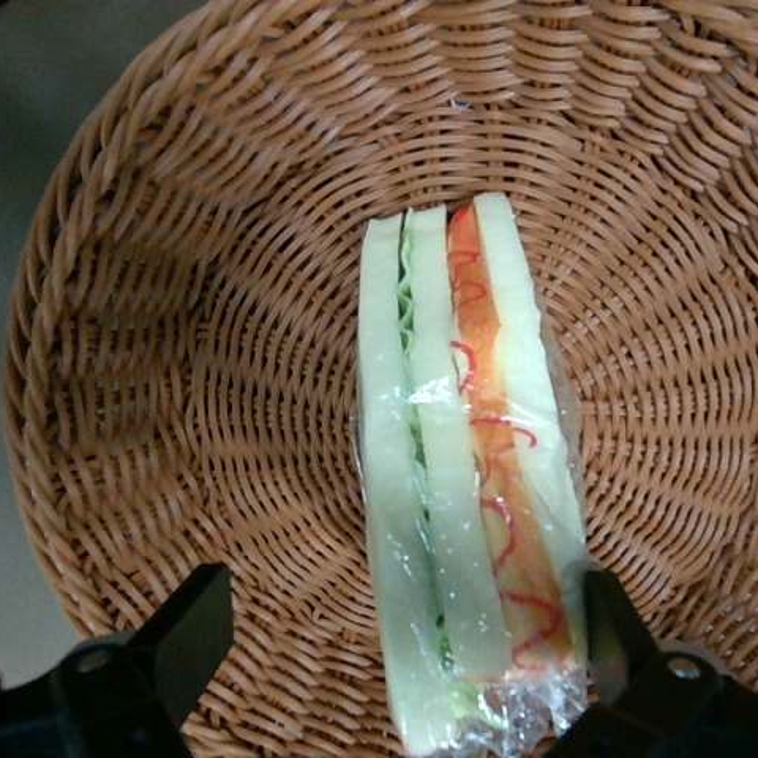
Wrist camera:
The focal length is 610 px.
the reddish-brown woven basket seen at <701, 285> sideways correction ... 100 millimeters to the right
the sandwich seen at <465, 490> offset from fingertips ... 15 millimeters to the right, 32 millimeters up, 19 millimeters back
camera-to-reddish-brown woven basket seen at <701, 285> distance ... 215 millimeters
